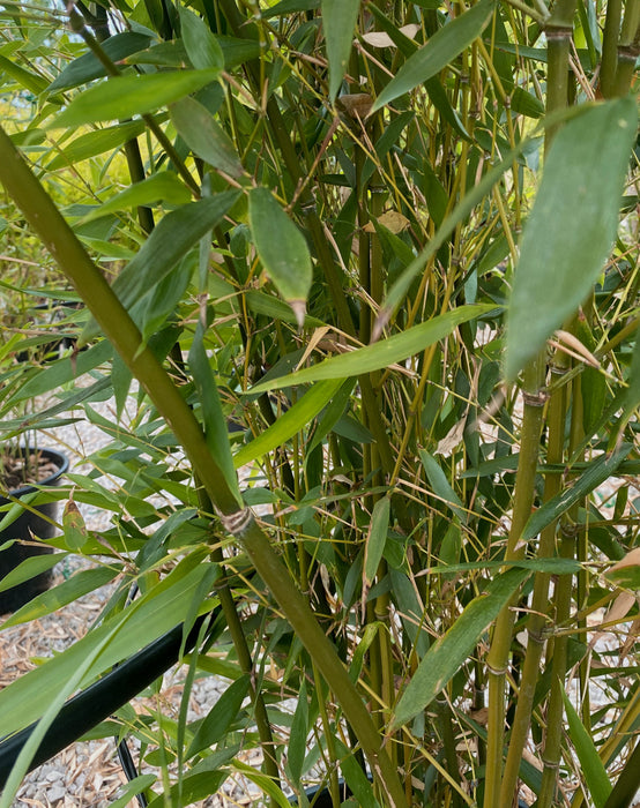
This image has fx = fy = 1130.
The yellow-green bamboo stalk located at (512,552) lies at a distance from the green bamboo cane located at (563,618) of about 14.6 centimetres.
